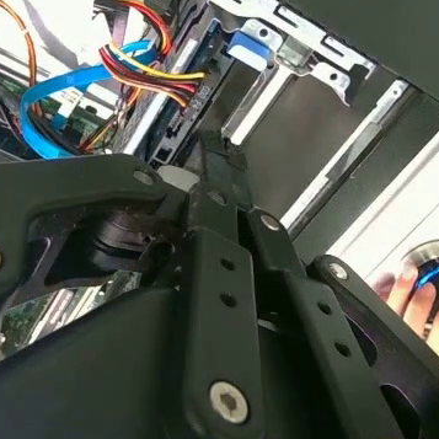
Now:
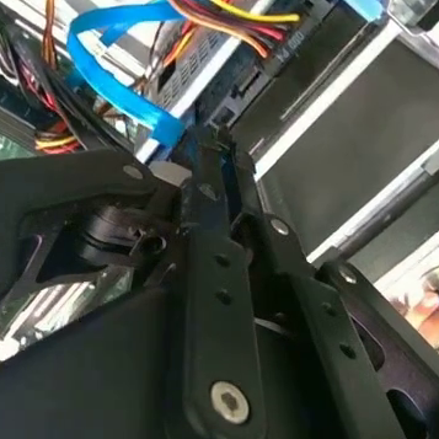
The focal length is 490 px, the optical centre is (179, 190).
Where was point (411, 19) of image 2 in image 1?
[300, 61]
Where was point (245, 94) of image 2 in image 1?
[177, 133]
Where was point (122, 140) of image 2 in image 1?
hidden
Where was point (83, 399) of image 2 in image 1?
on the gripper
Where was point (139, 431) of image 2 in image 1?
on the gripper
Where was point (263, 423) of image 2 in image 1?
on the gripper
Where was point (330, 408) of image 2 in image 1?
on the gripper
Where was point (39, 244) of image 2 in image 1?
on the gripper
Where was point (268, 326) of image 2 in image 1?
on the gripper
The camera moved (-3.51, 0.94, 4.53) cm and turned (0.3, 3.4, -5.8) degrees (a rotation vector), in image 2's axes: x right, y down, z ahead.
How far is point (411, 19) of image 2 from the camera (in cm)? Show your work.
Same point in image 1: (300, 61)
Lens distortion: small
With the camera's turn undone = (300, 61) rotated by (-0.3, -3.4, 5.8) degrees = (282, 77)
Shift in x = 282 - 411 = -129 px
Pixels from centre = 282 - 179 = 103 px
Depth = (focal length * move right - pixels from centre * move ahead) / shift = (490 * (-3.51) - 103 * 4.53) / (-129) = (-1719.9 - 466.59) / (-129) = -2186.49 / (-129) = 16.9 cm
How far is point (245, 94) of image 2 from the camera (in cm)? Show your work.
Same point in image 1: (177, 133)
Lens distortion: small
With the camera's turn undone = (177, 133) rotated by (-0.3, -3.4, 5.8) degrees = (154, 134)
Shift in x = 154 - 245 = -91 px
Pixels from centre = 154 - 179 = -25 px
Depth = (focal length * move right - pixels from centre * move ahead) / shift = (490 * (-3.51) - (-25) * 4.53) / (-91) = (-1719.9 - (-113.25)) / (-91) = -1606.65 / (-91) = 17.7 cm
